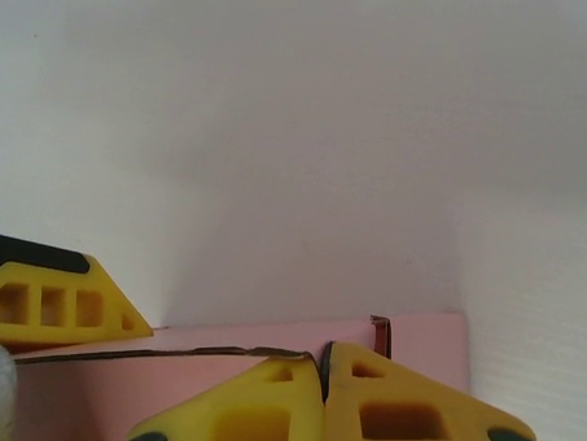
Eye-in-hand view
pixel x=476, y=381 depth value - 0.20 m
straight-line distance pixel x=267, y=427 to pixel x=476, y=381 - 0.15 m
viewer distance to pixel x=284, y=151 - 0.25 m
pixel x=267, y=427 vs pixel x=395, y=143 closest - Pixel x=267, y=427
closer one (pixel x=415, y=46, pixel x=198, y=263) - Pixel x=415, y=46
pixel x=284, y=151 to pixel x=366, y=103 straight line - 0.05 m
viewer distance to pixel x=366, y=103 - 0.23 m
